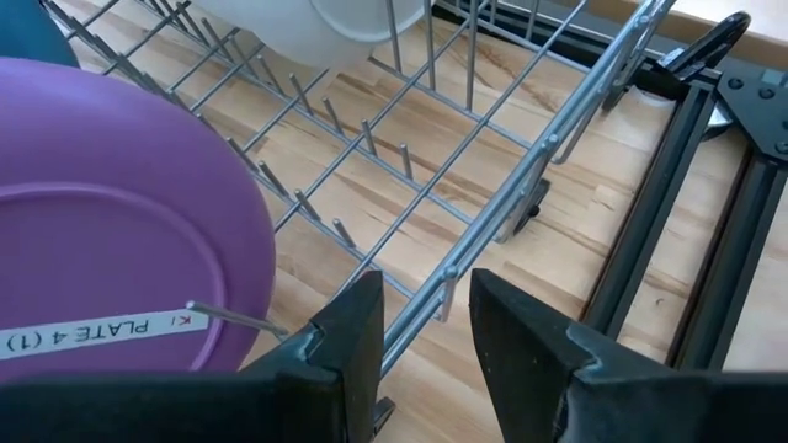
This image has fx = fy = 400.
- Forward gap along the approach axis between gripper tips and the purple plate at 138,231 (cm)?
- approximately 4.8 cm
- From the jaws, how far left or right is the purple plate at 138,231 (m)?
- 0.111 m to the left
